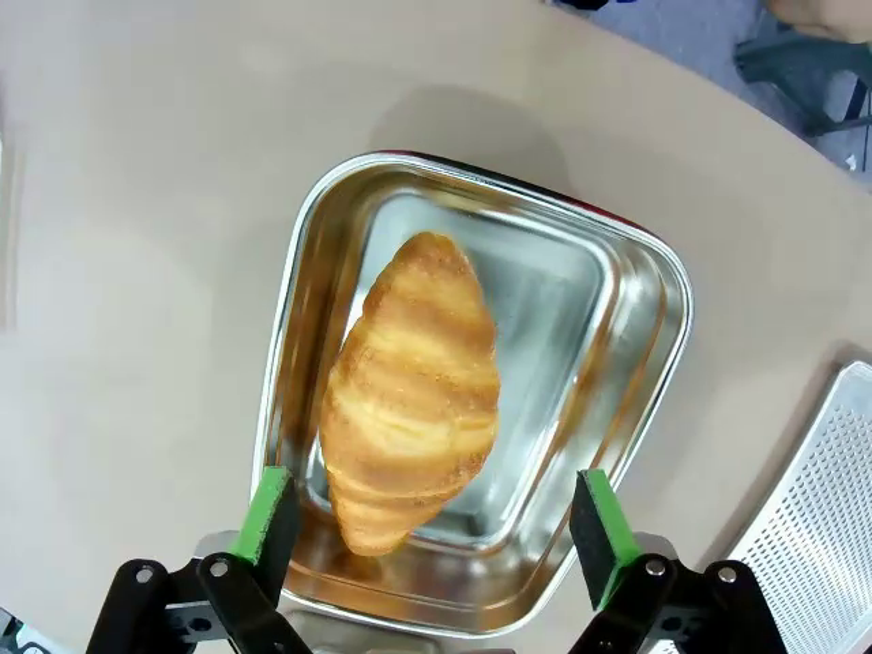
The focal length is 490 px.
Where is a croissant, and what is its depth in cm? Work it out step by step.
Position in the image: (409, 390)
Opposite edges: (335, 363), (494, 441)
Apparent span = √((494 - 335)² + (441 - 363)²) = 177 px
Physical span ≈ 6.6 cm
Distance from the camera = focal length × physical span / apparent span = 490 × 6.6 / 177 = 18.3 cm
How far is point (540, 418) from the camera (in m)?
0.213
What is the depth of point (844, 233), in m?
0.183
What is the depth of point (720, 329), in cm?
20.2
